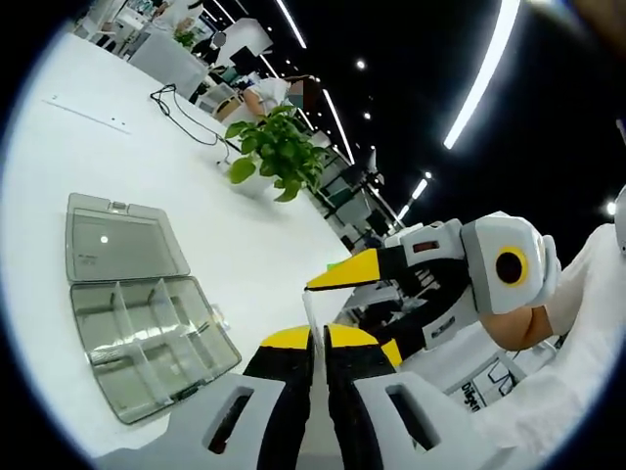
What's the distance from my viewpoint to the spot at pixel column 427, row 132?
(A) 135.8 cm (B) 1406.9 cm (C) 296.0 cm (D) 645.3 cm
=> C
Depth comparison between the spot at pixel column 235, row 360 and the spot at pixel column 308, row 337: which is farther?
(A) the spot at pixel column 308, row 337 (B) the spot at pixel column 235, row 360
=> B
The spot at pixel column 206, row 347 and the spot at pixel column 245, row 297: which is further from the camera?
(A) the spot at pixel column 245, row 297 (B) the spot at pixel column 206, row 347
=> A
Give me the depth of the spot at pixel column 264, row 285.
(A) 24.1 cm (B) 14.1 cm (C) 41.0 cm (D) 69.7 cm
=> C
